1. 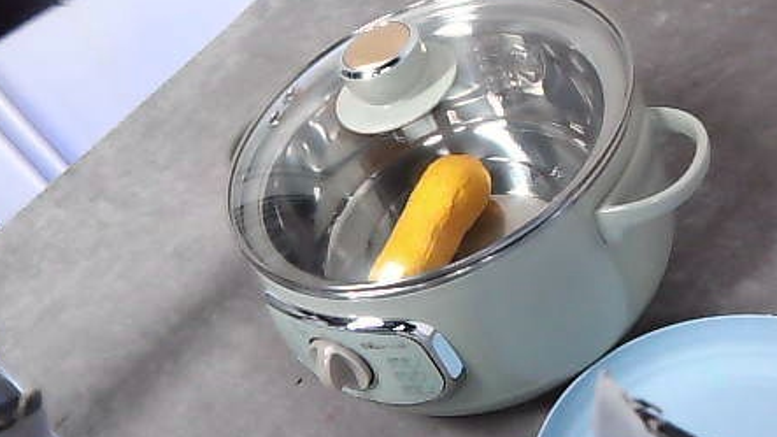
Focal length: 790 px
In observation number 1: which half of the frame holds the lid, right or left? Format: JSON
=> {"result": "right"}
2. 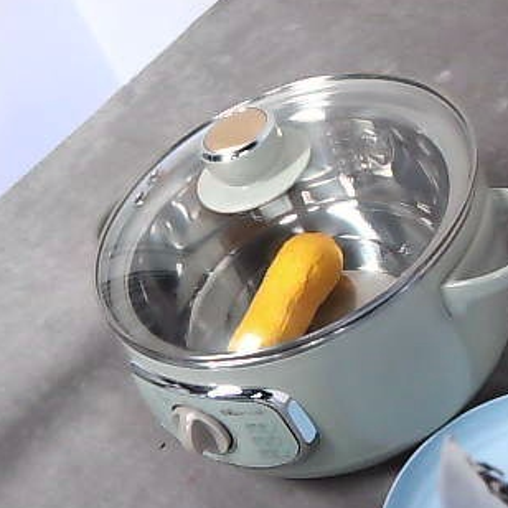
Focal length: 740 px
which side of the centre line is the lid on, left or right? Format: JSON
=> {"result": "right"}
